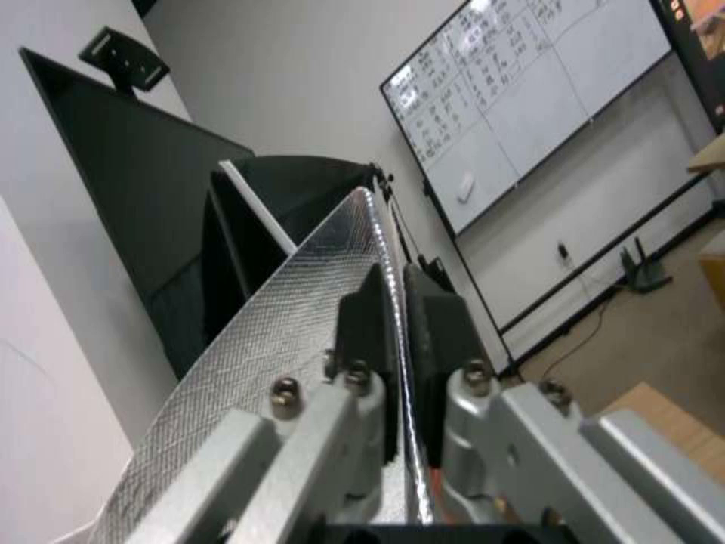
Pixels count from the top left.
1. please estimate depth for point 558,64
217.9 cm
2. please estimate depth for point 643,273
241.7 cm
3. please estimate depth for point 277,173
120.9 cm
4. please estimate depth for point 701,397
151.3 cm
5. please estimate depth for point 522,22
218.5 cm
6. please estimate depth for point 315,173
125.4 cm
